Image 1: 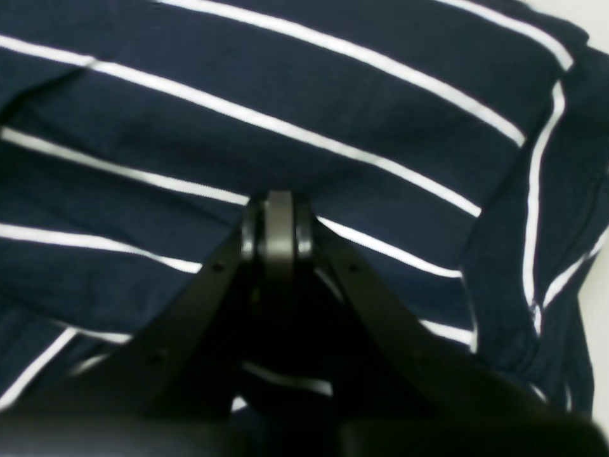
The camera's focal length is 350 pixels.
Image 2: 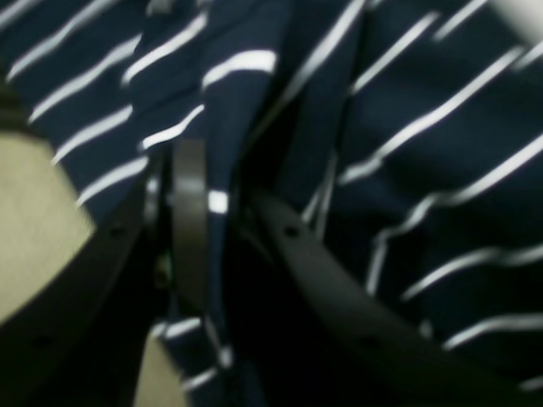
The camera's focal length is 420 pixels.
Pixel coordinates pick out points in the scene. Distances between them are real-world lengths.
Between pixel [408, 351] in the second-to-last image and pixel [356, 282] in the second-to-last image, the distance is 2 cm.
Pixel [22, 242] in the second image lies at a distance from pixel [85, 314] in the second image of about 118 cm.
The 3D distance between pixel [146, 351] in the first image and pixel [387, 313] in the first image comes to 4 cm.
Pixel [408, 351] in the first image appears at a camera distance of 6 cm.
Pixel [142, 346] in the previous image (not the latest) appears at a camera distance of 6 cm.
